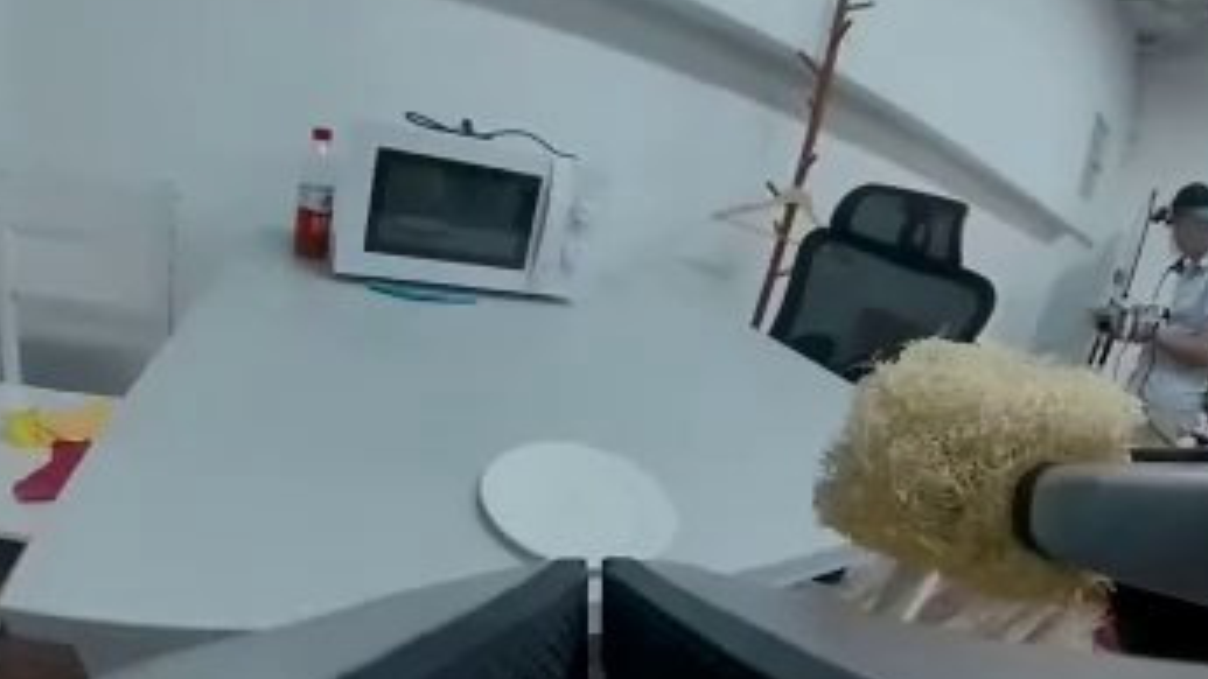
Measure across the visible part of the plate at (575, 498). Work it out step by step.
Actual size ≈ 15.9 cm
Edges: (476, 487), (677, 520)
Size in pixels = sqrt((677 - 476)^2 + (520 - 487)^2) = 204 px
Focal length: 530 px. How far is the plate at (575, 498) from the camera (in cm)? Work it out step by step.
Distance from the camera = focal length * actual size / size in pixels = 530 * 15.9 / 204 = 41.3 cm
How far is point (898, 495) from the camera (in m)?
0.130
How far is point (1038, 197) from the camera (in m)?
2.308
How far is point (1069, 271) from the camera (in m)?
2.950
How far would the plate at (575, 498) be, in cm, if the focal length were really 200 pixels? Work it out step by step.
Distance from the camera = focal length * actual size / size in pixels = 200 * 15.9 / 204 = 15.6 cm
